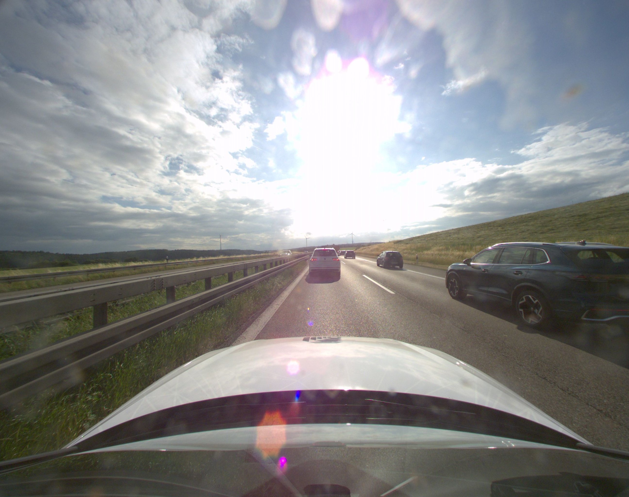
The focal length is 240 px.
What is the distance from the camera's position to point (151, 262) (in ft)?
75.2

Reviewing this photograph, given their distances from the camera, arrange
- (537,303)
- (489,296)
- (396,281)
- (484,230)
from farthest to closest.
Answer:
(484,230) → (396,281) → (489,296) → (537,303)

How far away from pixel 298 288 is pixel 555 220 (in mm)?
63594

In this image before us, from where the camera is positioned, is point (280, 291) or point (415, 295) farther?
point (280, 291)

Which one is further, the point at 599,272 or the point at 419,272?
the point at 419,272

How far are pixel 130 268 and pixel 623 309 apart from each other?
26153 millimetres

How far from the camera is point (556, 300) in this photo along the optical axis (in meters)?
4.03

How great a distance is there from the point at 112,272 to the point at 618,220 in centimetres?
5854

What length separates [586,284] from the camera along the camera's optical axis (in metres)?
3.63

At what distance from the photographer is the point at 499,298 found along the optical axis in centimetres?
529

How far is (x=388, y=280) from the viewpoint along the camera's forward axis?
1136 centimetres

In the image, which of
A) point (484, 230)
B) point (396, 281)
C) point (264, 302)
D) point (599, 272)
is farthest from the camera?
point (484, 230)

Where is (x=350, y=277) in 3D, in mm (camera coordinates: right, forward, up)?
(1765, 13116, -1651)

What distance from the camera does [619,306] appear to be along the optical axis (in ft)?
11.1

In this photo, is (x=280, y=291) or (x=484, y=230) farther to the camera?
(x=484, y=230)

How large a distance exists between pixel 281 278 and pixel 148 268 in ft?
62.0

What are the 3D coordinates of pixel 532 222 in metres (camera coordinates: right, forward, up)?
(50.28, 55.42, 5.70)

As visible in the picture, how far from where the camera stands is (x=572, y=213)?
51.2 m

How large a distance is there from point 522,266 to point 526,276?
0.43m

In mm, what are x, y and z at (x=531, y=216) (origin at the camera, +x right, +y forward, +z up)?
(61122, 67803, 8611)

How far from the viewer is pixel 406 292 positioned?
27.1 ft

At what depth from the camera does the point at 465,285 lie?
6.65m

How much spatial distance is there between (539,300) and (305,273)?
12.2 m
